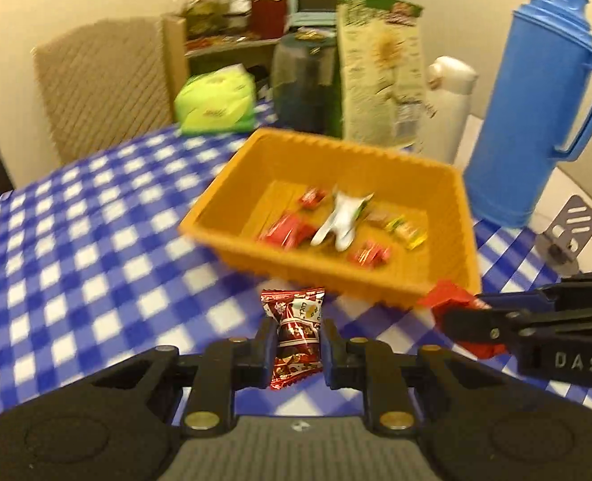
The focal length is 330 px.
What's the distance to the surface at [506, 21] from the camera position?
73.4 cm

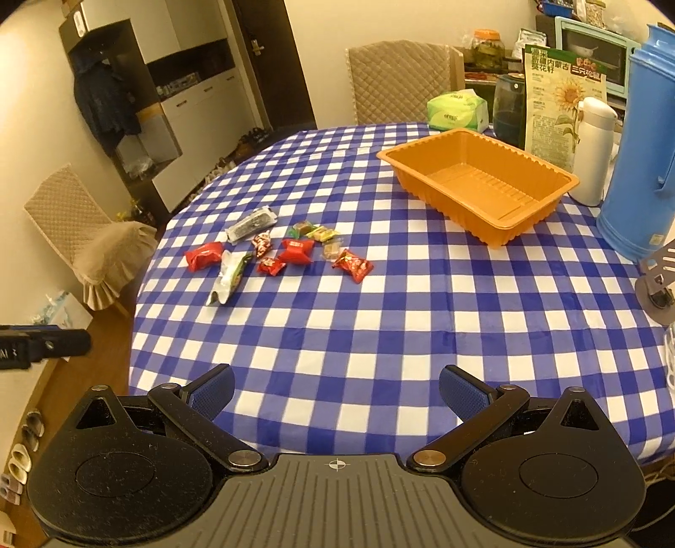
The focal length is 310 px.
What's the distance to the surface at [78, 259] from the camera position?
141.5 cm

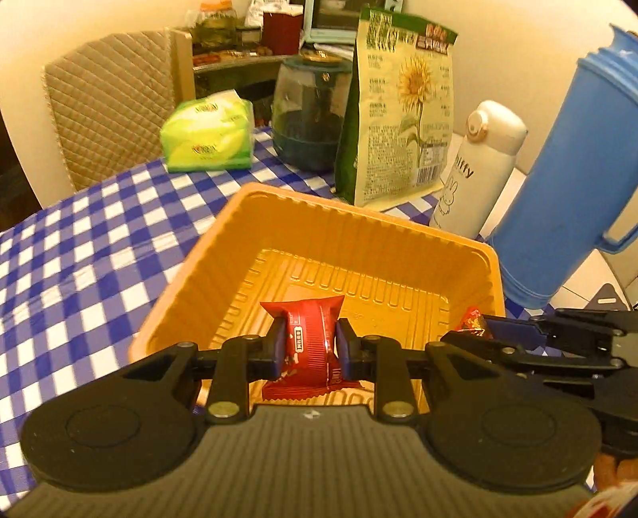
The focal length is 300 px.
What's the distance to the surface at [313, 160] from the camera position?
40.6 cm

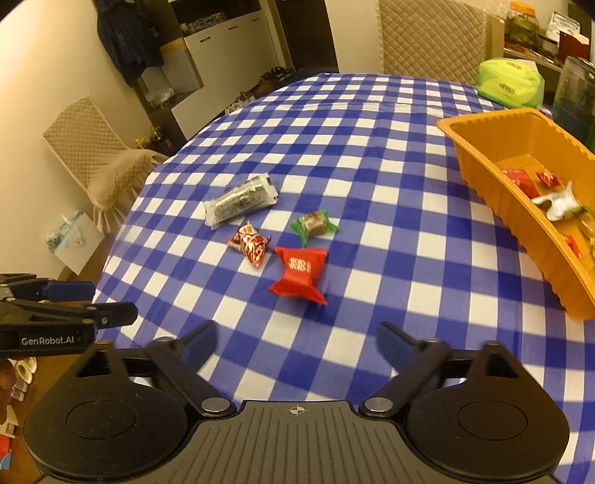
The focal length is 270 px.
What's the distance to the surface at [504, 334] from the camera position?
17.6 cm

